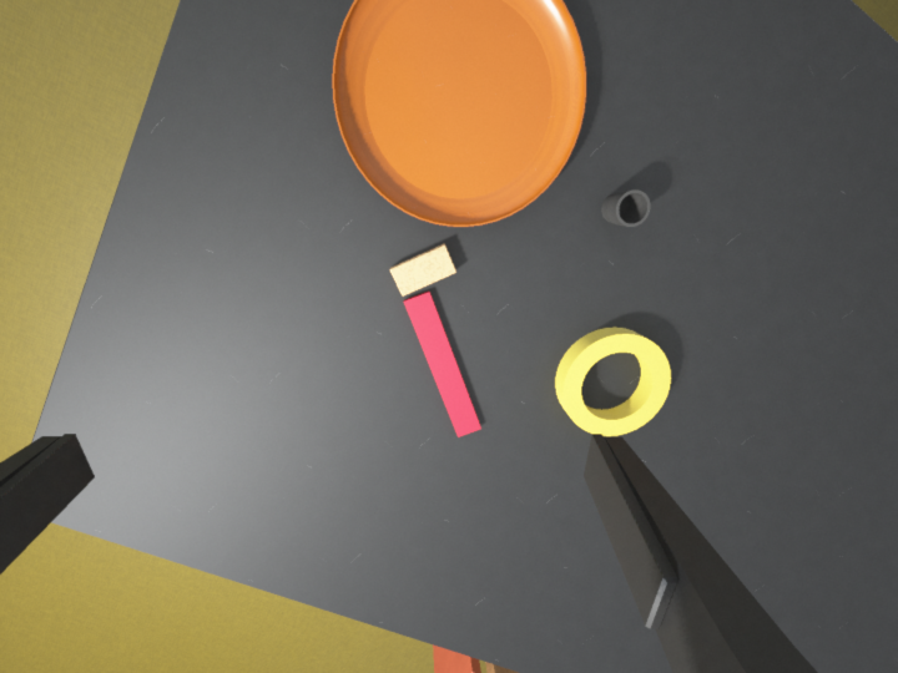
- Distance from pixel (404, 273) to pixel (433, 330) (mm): 64 mm
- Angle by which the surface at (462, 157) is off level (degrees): 0°
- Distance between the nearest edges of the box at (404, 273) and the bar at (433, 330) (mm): 6 mm
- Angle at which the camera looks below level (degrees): 72°
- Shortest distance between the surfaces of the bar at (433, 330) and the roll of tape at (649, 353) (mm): 89 mm
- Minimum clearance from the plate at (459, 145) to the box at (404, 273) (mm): 19 mm
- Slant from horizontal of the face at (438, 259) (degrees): 0°
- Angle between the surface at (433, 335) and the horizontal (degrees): 0°
